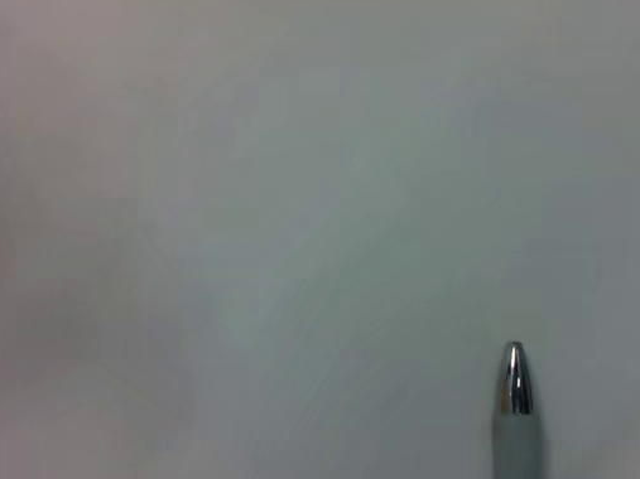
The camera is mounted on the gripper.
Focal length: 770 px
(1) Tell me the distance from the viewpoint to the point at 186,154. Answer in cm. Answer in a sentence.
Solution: The distance from the camera to the point at 186,154 is 19.3 cm.
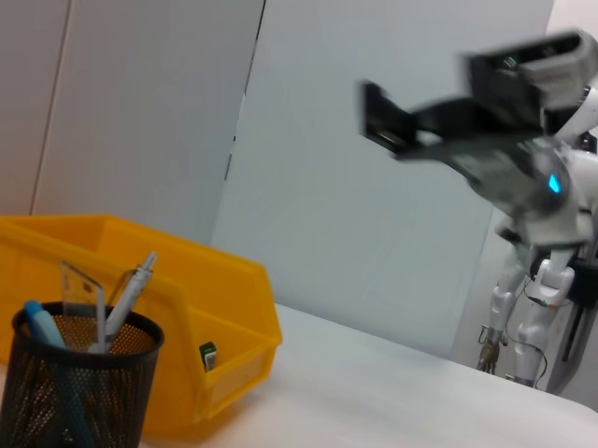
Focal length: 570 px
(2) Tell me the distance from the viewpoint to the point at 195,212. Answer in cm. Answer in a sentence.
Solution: The distance from the camera to the point at 195,212 is 85.2 cm.
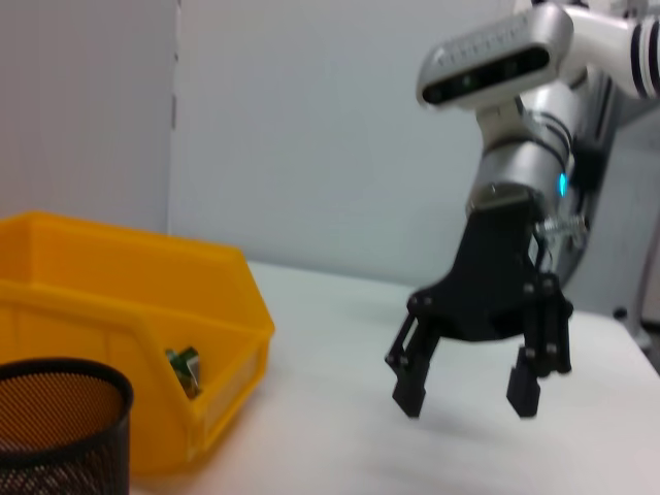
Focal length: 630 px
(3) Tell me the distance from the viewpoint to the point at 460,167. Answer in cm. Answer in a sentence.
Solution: The distance from the camera to the point at 460,167 is 77.9 cm.
